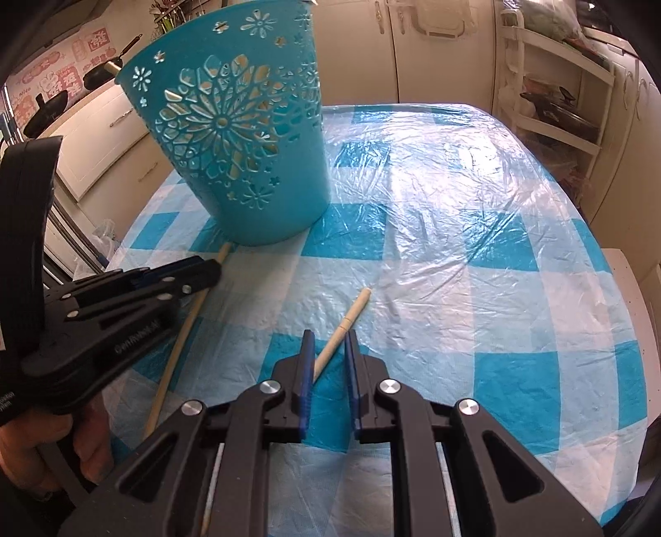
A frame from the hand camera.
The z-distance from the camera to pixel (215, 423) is 60 millimeters.
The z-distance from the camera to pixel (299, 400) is 75 millimeters.
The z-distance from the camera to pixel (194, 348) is 144 millimeters.
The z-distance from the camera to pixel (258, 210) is 157 millimeters.
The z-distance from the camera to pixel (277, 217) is 167 millimeters.
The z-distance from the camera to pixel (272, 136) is 120 millimeters.
